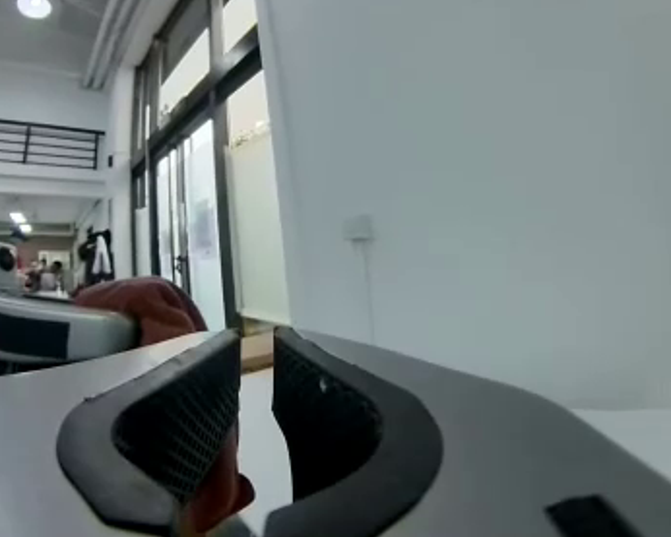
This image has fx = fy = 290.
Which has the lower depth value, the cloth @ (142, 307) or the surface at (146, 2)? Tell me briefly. The cloth @ (142, 307) is nearer the lens.
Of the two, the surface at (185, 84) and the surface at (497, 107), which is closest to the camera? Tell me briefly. That's the surface at (497, 107).
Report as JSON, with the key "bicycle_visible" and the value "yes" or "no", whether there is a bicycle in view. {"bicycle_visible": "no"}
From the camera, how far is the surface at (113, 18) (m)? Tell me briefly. The depth is 2.421 m.
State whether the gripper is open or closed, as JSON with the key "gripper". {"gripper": "open"}
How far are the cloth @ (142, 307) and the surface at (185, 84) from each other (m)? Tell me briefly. Estimated: 3.374 m.
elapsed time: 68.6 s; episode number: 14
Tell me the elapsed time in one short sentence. The elapsed time is 68.6 s.
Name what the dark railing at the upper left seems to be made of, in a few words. Dark painted metal
